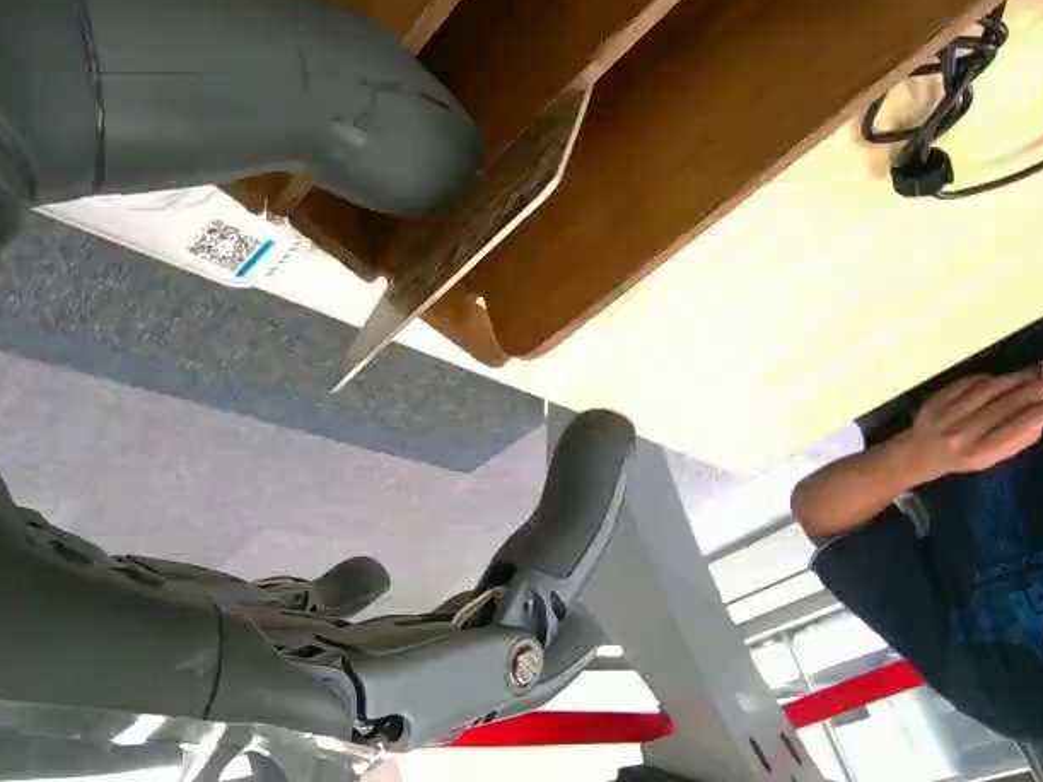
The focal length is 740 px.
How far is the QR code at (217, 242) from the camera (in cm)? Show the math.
Actual size ≈ 1.9 cm
Opposite edges: (199, 235), (250, 257)
Size in pixels = sqrt((250 - 199)^2 + (257 - 235)^2) = 56 px
Distance = focal length * actual size / size in pixels = 740 * 1.9 / 56 = 25.1 cm
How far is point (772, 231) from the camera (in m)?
0.360
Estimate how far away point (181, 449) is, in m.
1.775
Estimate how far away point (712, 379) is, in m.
0.471
